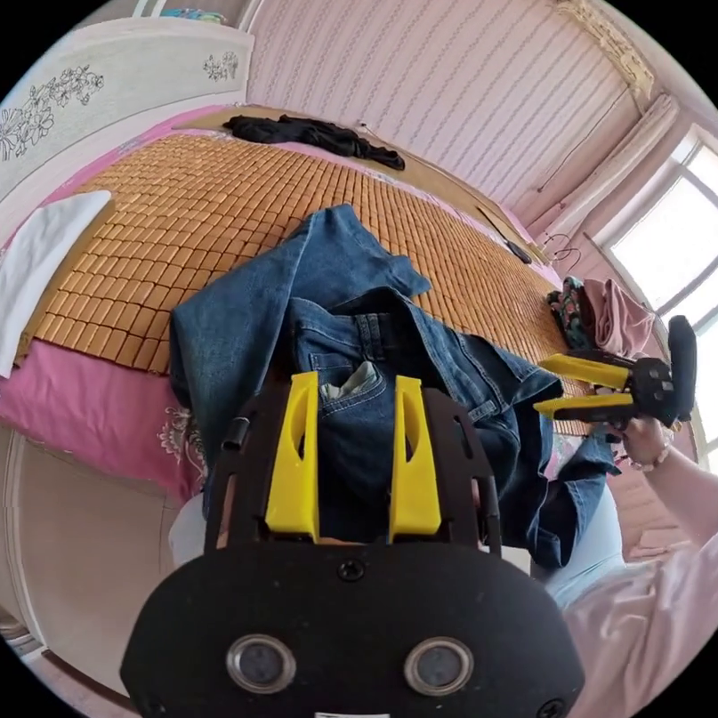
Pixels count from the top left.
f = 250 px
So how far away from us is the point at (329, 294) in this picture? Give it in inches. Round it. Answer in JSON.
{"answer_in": 15}
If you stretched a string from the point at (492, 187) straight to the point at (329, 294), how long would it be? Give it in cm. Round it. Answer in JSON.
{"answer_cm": 240}
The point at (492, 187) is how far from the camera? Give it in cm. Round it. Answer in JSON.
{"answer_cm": 180}
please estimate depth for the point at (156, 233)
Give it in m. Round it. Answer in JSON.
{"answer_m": 0.35}
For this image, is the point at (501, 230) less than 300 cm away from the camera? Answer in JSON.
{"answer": true}
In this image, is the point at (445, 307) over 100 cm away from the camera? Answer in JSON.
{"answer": false}
